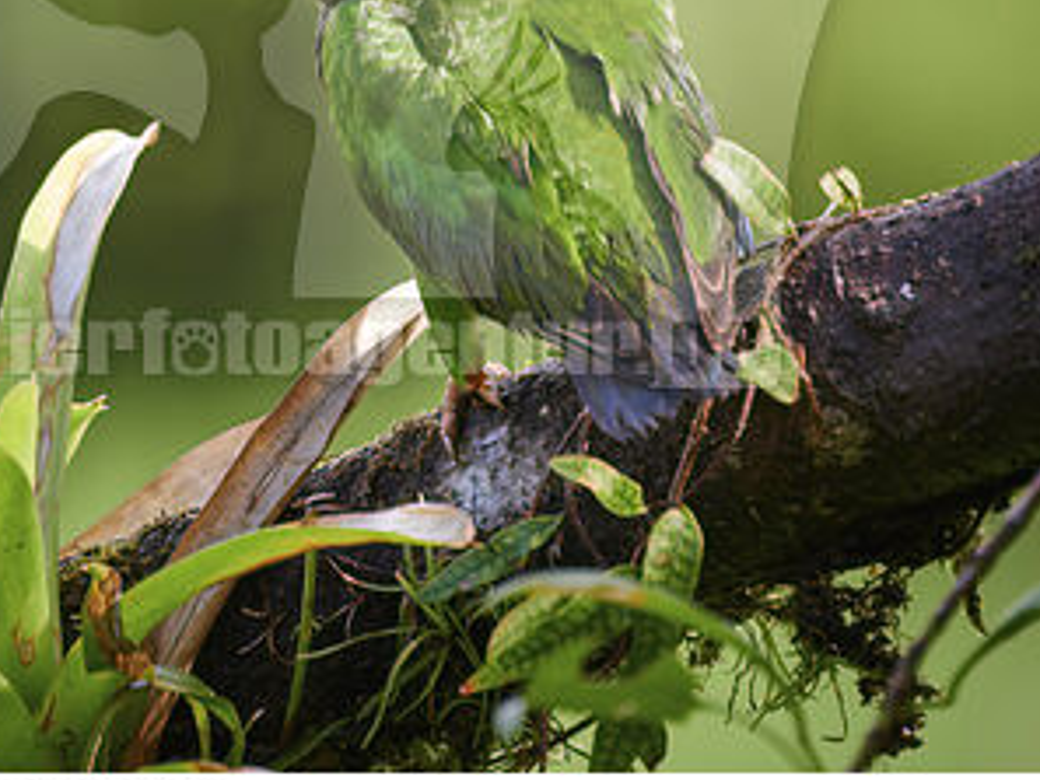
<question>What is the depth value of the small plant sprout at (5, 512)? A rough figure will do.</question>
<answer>53 cm</answer>
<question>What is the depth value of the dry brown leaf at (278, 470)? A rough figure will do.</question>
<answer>59 cm</answer>
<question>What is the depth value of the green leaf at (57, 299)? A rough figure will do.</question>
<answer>59 cm</answer>
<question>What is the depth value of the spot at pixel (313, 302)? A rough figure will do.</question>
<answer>73 cm</answer>
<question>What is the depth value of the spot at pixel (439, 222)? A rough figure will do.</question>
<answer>57 cm</answer>
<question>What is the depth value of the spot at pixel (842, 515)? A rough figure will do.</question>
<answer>56 cm</answer>
